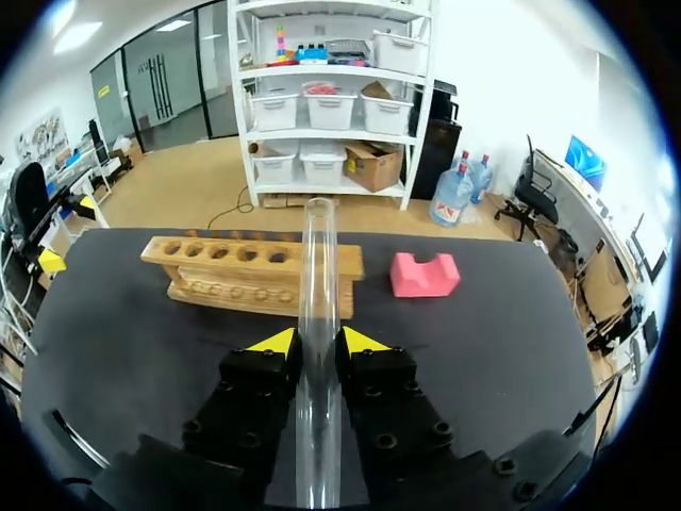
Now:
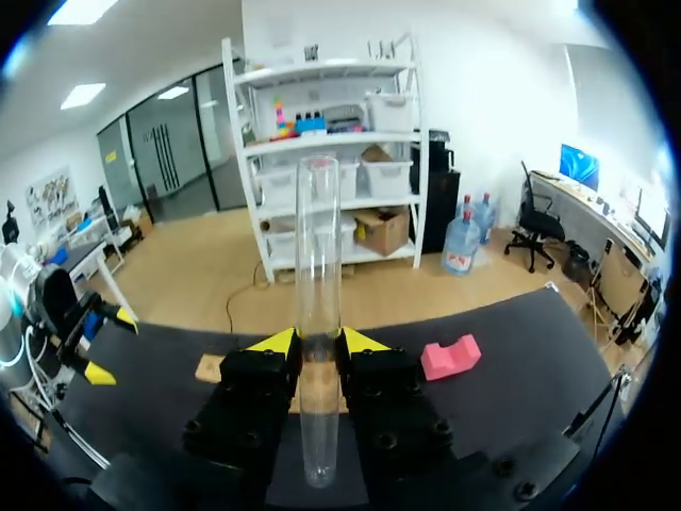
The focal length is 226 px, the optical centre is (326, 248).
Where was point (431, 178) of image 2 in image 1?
[430, 125]
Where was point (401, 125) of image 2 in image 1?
[407, 66]
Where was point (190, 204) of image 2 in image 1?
[183, 133]
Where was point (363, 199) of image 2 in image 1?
[357, 131]
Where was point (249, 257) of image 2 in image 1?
[236, 183]
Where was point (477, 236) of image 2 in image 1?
[469, 192]
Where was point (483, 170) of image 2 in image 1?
[486, 134]
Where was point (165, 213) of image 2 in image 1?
[156, 142]
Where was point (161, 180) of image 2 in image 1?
[154, 110]
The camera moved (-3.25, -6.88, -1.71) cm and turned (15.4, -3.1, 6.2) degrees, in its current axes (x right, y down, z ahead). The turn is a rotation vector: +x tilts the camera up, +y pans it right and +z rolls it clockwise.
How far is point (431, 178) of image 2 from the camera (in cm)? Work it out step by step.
Match in image 1: (430, 125)
Lens distortion: too large to triangulate
Estimated depth ≈ 144.7 cm
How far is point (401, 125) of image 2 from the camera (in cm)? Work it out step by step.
Match in image 1: (407, 66)
Lens distortion: too large to triangulate
Estimated depth ≈ 111.3 cm
